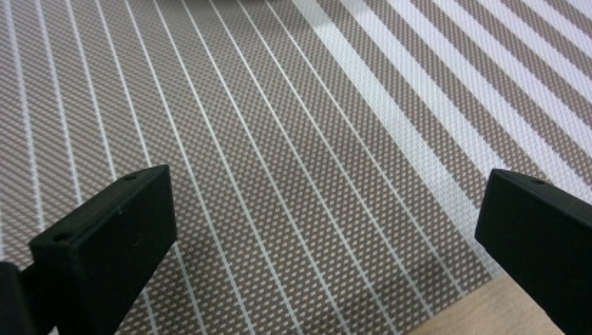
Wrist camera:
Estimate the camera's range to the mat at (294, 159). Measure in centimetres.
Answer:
12 cm
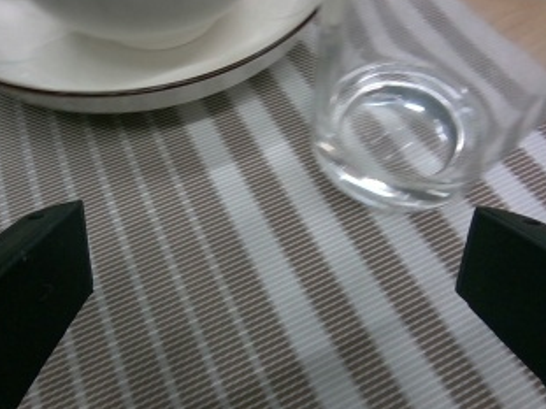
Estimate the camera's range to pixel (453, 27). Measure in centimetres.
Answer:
19 cm
